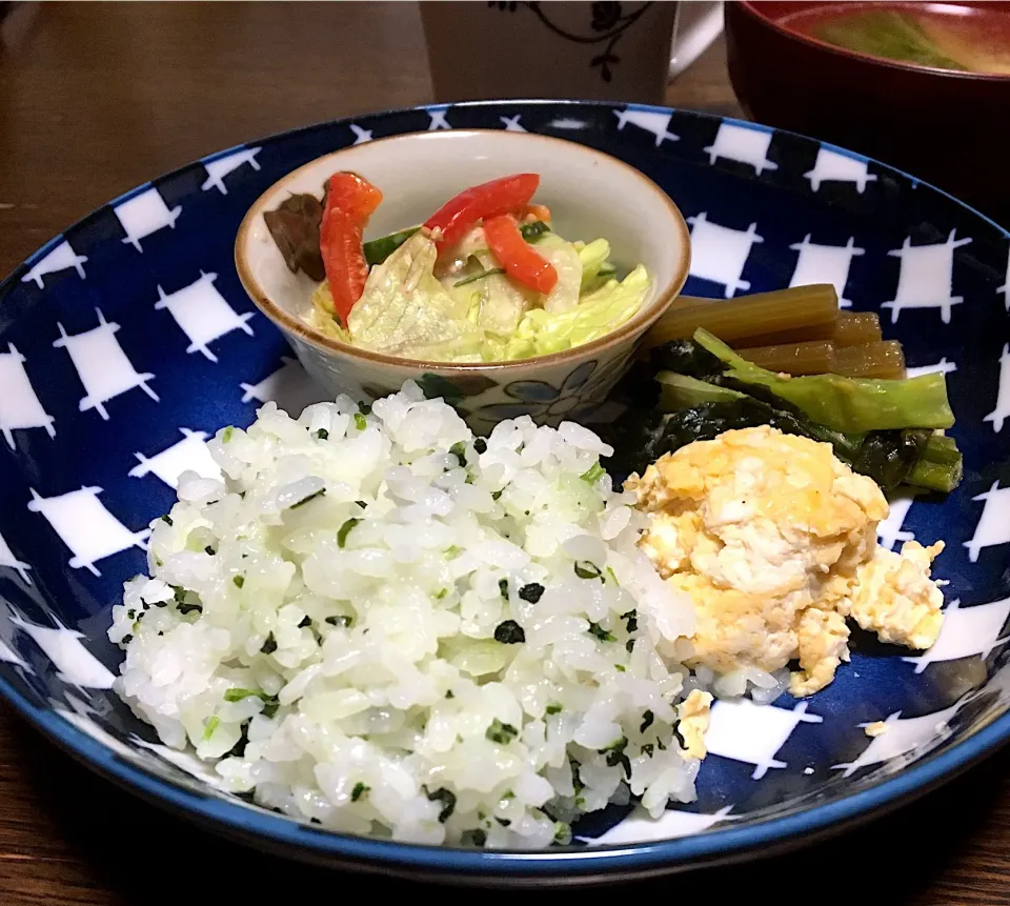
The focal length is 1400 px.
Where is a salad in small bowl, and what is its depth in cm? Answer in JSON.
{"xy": [466, 269], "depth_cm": 32.2}
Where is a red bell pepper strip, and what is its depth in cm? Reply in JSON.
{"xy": [346, 238], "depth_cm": 31.4}
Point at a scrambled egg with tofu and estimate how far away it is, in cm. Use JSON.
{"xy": [783, 556], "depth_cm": 26.3}
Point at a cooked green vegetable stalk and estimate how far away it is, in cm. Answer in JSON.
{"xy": [760, 406], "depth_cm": 29.5}
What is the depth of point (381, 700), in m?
0.231
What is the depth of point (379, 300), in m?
0.308
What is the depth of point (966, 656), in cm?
25.9
